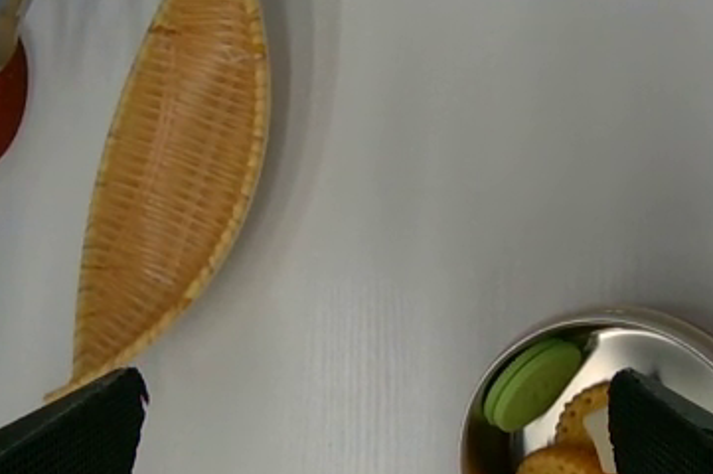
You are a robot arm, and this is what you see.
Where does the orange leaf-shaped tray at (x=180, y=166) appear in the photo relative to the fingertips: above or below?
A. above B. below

A

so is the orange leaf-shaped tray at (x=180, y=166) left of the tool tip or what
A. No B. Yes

B

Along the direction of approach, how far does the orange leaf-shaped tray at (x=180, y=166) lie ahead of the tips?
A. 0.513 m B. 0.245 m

B

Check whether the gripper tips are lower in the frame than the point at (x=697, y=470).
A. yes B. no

B

